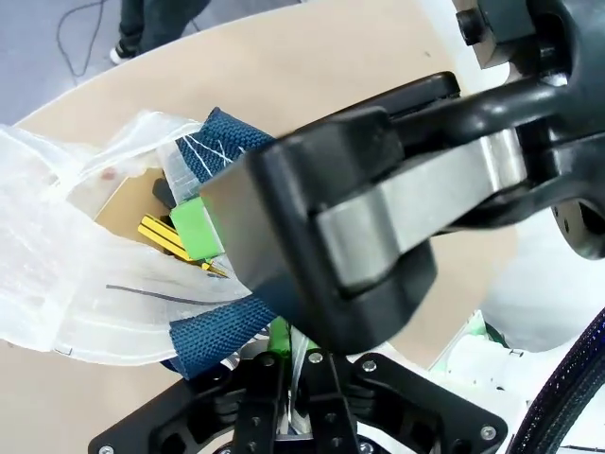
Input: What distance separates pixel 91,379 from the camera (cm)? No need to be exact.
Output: Roughly 30 centimetres
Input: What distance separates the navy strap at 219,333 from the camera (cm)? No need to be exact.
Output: Roughly 10 centimetres
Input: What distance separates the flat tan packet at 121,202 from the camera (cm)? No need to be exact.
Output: Roughly 31 centimetres
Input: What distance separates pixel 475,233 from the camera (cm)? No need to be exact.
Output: Roughly 57 centimetres
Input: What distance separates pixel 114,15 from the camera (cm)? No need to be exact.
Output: Roughly 93 centimetres
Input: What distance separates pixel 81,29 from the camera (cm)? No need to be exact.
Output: Roughly 87 centimetres
